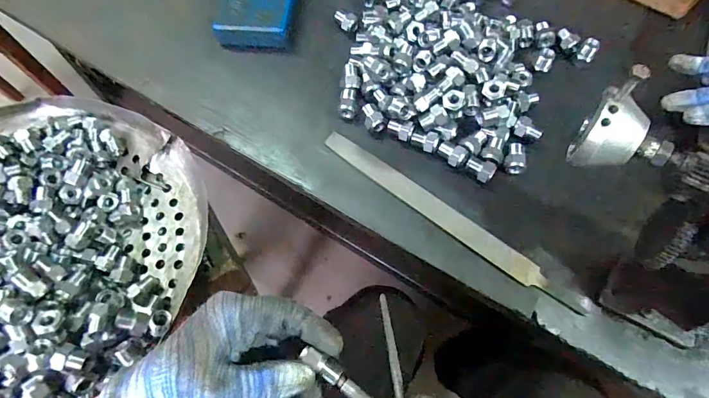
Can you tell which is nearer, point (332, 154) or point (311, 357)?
point (311, 357)

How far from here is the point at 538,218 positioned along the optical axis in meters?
0.43

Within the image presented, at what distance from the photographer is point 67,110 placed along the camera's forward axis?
510mm

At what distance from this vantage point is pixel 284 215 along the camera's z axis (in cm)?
101.1

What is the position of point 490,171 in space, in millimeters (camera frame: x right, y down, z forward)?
(138, -28, 421)

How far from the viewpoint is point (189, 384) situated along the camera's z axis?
230 millimetres

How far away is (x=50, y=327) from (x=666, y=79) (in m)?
0.68

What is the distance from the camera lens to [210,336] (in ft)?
0.81

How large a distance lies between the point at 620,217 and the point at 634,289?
0.07m

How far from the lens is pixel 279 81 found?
53.1 cm

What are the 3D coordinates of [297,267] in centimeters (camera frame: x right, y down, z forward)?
(-13.7, 16.4, 99.9)

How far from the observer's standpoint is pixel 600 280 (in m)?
0.39

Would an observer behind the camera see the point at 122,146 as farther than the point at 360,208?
Yes

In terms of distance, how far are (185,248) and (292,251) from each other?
55.2 centimetres

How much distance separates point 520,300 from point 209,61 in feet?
1.55

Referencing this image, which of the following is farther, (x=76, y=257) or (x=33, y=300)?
(x=76, y=257)

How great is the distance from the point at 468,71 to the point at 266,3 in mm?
265

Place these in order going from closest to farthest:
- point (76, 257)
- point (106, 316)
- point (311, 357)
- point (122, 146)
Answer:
point (311, 357)
point (106, 316)
point (76, 257)
point (122, 146)

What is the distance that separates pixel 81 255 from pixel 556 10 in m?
0.64

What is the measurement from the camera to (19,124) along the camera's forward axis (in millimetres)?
507

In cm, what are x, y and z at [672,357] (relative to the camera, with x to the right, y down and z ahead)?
(28.2, 14.1, 36.8)

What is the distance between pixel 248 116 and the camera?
502 mm

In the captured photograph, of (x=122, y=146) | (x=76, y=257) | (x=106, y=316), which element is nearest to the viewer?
(x=106, y=316)
